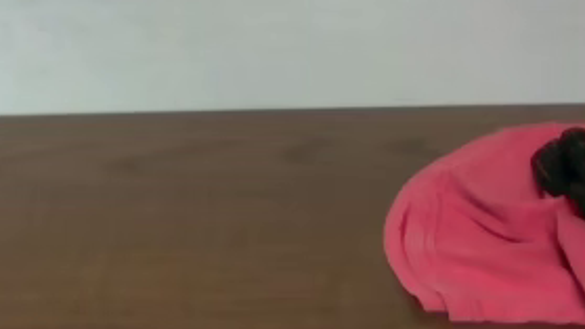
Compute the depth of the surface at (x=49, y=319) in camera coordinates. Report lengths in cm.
~37.0 cm
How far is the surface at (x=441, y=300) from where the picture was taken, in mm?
~376 mm
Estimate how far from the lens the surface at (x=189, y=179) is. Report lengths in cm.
~51.2 cm
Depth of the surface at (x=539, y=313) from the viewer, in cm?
~36.4 cm
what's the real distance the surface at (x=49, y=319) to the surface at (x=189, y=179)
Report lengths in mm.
~171 mm
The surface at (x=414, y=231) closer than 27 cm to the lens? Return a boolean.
false
